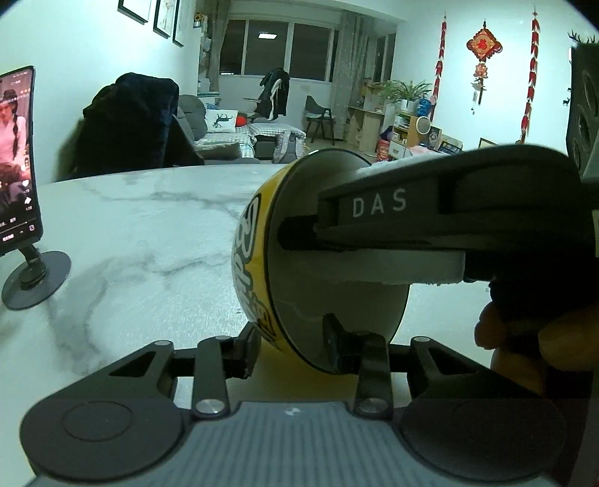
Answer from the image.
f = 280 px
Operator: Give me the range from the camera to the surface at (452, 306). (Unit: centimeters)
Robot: 21.2 cm.
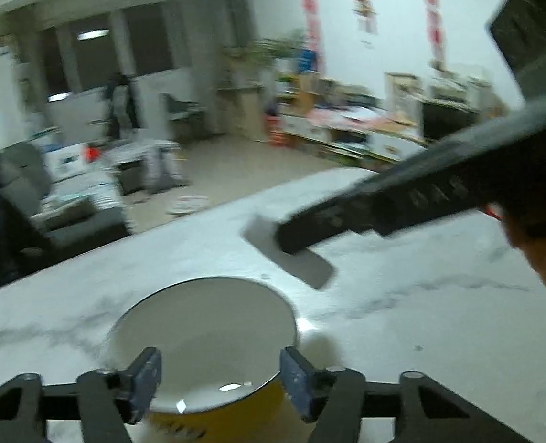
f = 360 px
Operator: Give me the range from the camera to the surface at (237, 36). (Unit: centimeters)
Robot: 439.2 cm.
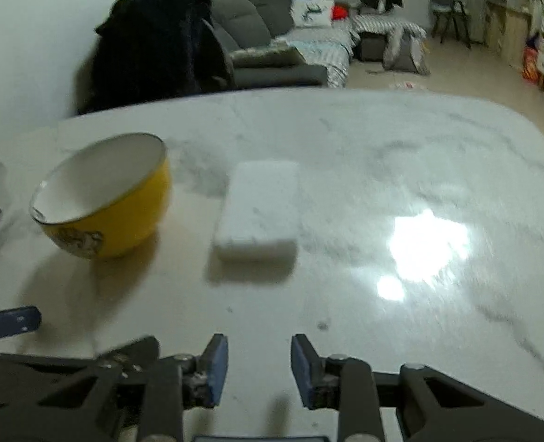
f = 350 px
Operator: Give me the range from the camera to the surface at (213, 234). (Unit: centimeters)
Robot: 27.0 cm.
